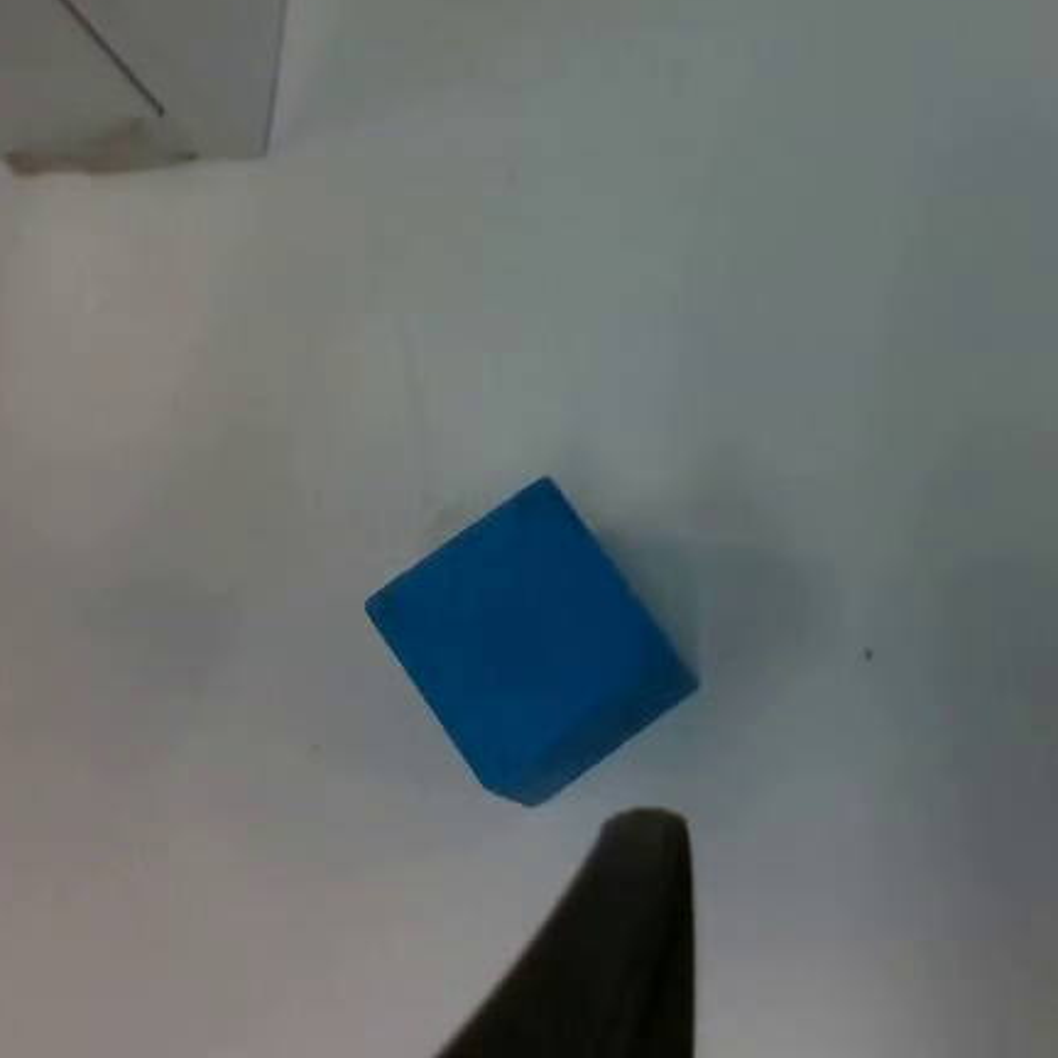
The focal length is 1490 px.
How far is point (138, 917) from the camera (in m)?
0.353
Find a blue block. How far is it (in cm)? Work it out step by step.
Pixel: (515, 628)
Edge pixels: (453, 540), (606, 753)
Size in pixels = √((606 − 453)² + (753 − 540)²) = 262 px
True size ≈ 6.0 cm
Distance = focal length × true size ÷ size in pixels = 1490 × 6.0 ÷ 262 = 34.1 cm
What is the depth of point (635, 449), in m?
0.376
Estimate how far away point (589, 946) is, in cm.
9.4
